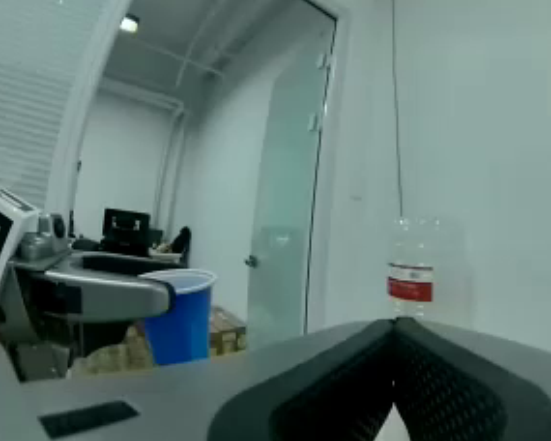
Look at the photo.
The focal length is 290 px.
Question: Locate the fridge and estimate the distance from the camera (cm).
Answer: I don't see the fridge anywhere in the frame.

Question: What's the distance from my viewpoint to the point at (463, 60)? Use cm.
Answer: 92.8 cm

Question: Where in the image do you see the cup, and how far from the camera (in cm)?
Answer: (176, 318), 24.6 cm

